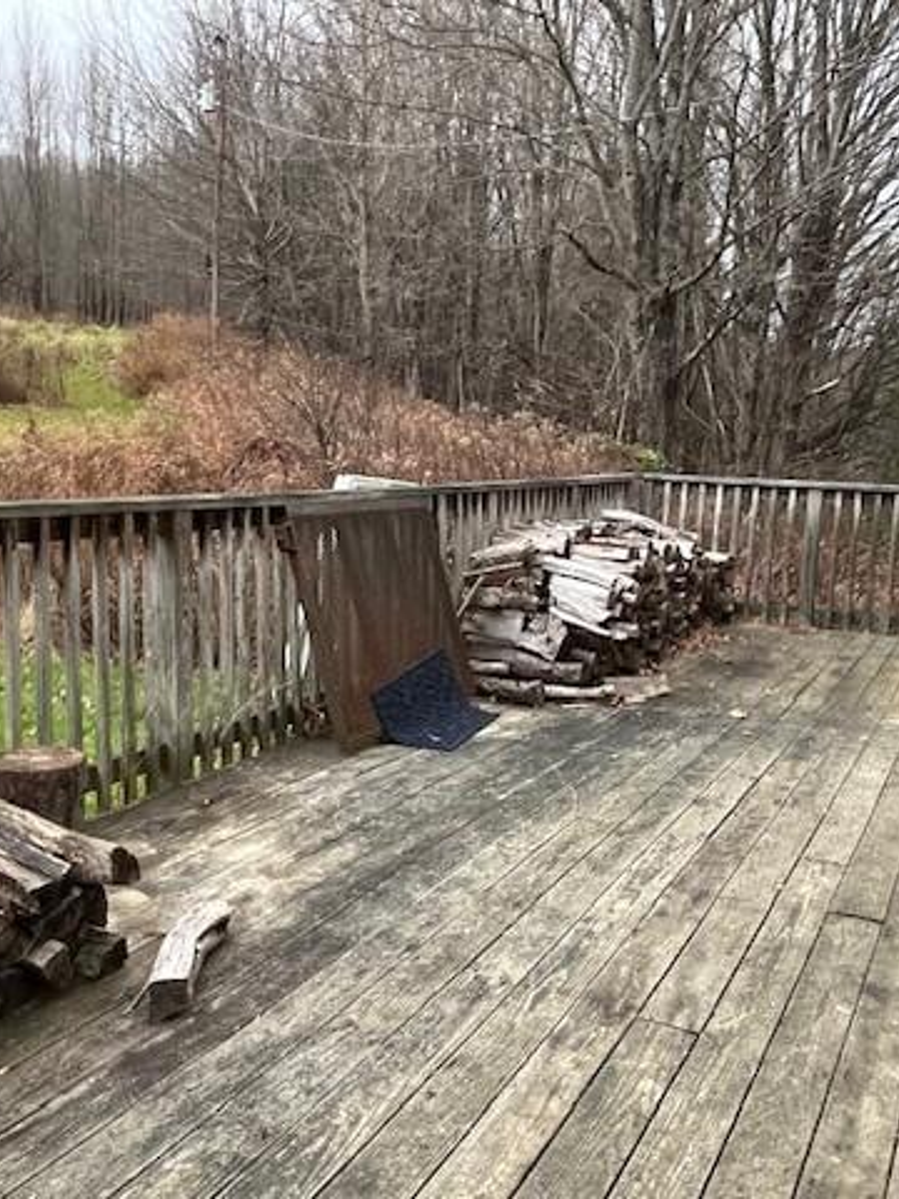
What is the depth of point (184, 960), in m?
2.404
